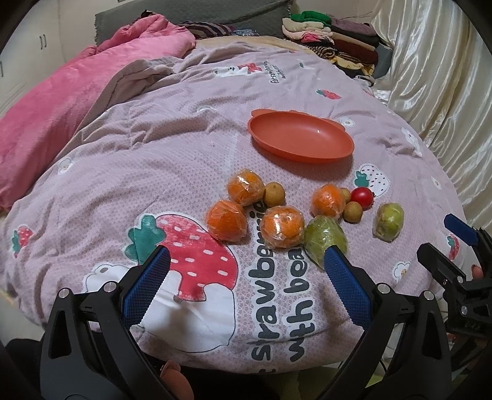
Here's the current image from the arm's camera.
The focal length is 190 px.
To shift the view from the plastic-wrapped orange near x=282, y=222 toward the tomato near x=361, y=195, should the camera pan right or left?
right
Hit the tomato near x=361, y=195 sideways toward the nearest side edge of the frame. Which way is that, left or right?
right
